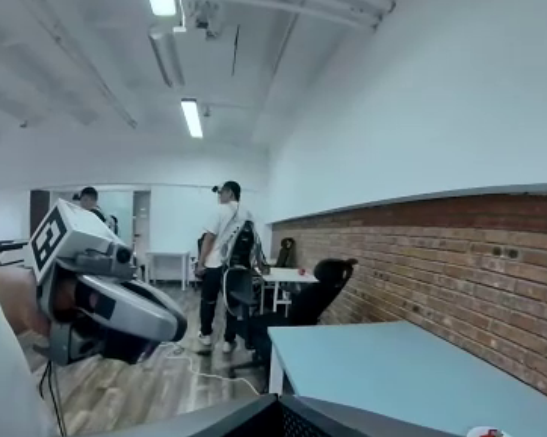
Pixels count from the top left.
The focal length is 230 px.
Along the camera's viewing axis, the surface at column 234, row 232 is 2.0m out.
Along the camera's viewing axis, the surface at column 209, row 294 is 1.9m out.
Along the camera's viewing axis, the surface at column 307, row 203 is 2.4m out.
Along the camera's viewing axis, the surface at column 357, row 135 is 1.6m out.
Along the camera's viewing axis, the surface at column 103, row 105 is 3.6m out.
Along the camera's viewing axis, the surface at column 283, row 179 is 3.5m out.
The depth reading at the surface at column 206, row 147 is 4.5m.
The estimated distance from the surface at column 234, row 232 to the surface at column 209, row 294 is 0.6m.
